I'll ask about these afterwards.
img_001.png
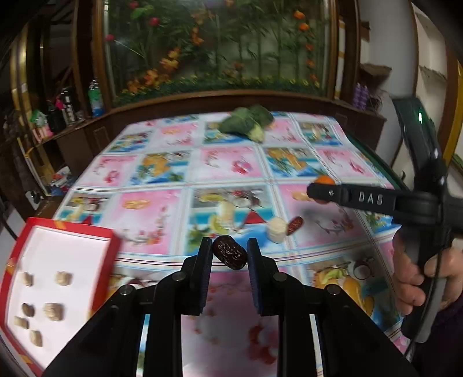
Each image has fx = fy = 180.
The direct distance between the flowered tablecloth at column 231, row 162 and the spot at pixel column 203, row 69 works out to 111.6 cm.
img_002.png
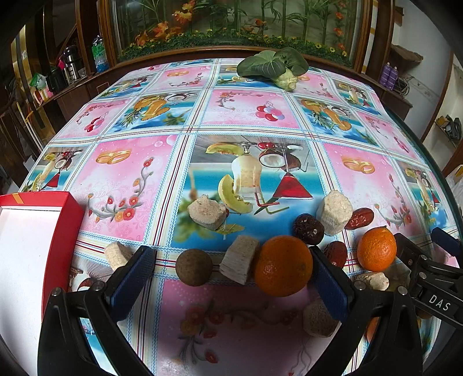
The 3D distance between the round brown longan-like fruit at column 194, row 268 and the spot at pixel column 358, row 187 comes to 17.1 cm.
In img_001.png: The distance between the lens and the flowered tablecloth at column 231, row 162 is 36.5 cm.
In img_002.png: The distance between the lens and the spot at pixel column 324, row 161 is 16.9 cm.
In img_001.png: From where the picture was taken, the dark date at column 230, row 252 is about 11.3 cm away.
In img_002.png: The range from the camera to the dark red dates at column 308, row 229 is 11.0 cm.
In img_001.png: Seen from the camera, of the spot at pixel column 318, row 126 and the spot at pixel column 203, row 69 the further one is the spot at pixel column 203, row 69.
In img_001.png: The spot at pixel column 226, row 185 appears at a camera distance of 31.1 cm.
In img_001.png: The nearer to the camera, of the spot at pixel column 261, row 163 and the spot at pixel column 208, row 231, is the spot at pixel column 208, row 231.
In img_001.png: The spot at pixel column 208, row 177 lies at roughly 33.1 cm from the camera.
